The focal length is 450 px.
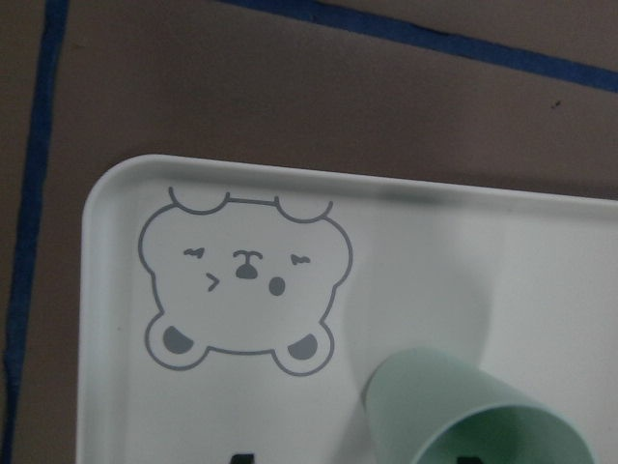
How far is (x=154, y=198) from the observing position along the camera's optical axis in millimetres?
208

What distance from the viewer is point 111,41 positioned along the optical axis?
20.1 centimetres

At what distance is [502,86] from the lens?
22.1 centimetres

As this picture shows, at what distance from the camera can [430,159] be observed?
221 millimetres

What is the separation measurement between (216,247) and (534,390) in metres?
0.185

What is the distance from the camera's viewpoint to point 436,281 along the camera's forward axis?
0.228 meters

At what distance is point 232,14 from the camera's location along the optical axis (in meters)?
0.204

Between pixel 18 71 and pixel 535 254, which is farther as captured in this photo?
pixel 535 254

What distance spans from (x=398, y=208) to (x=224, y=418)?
0.137 m

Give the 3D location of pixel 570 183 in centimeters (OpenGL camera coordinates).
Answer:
(13.4, 2.4, -23.0)

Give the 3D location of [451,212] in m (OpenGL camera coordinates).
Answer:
(0.071, 0.009, -0.224)

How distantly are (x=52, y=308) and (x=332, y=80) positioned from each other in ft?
0.564

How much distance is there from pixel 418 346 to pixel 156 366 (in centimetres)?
13.2

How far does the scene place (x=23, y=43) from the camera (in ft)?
0.648

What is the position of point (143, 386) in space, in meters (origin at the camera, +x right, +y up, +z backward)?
(-0.082, -0.076, -0.219)

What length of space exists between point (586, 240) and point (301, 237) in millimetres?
149

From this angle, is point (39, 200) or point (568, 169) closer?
point (39, 200)

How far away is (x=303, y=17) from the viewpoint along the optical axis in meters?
0.208

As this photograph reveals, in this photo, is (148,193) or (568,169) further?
(568,169)

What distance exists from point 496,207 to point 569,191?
0.134 ft

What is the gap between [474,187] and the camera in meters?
0.225
